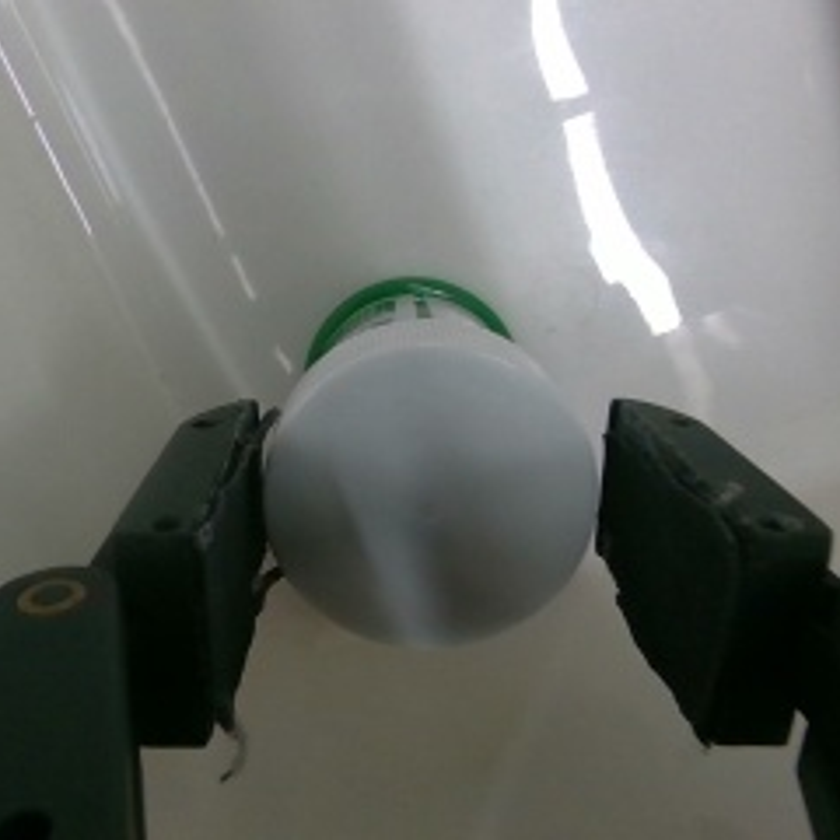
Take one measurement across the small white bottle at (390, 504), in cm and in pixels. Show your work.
Actual size ≈ 3.7 cm
Opposite edges: (302, 593), (535, 360)
Apparent size = √((535 − 302)² + (593 − 360)²) = 330 px
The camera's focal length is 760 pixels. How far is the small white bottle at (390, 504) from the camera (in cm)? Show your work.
Depth = focal length × actual size ÷ apparent size = 760 × 3.7 ÷ 330 = 8.5 cm
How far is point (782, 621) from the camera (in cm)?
6.8
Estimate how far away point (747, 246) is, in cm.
13.5
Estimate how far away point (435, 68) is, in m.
0.126
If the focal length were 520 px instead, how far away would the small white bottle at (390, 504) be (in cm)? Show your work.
Depth = focal length × actual size ÷ apparent size = 520 × 3.7 ÷ 330 = 5.8 cm
